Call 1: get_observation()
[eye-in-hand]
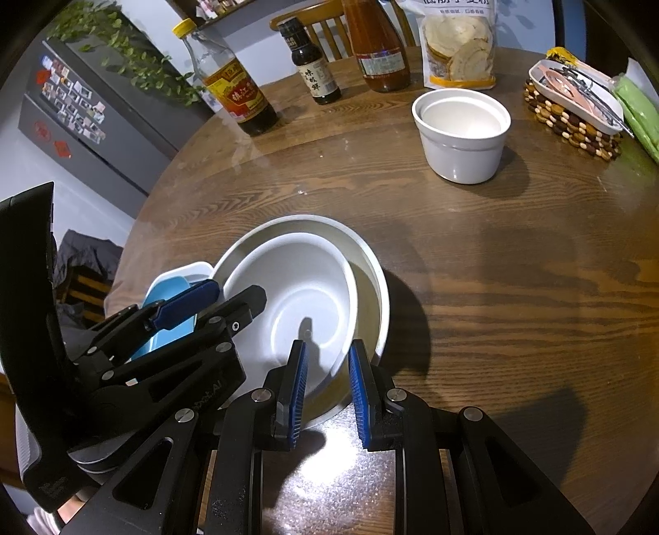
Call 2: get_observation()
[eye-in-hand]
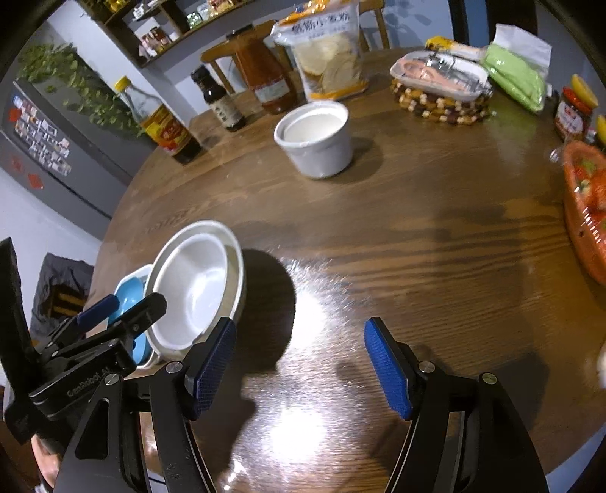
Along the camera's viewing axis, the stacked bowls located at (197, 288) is 26 centimetres out.
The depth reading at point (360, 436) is 15 centimetres.
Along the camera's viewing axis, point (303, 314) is 21 centimetres out.
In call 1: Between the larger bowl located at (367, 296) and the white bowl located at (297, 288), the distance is 5 centimetres.
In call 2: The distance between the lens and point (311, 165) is 24 centimetres.
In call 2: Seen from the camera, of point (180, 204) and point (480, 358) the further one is point (180, 204).
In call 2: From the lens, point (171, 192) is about 40 centimetres away.
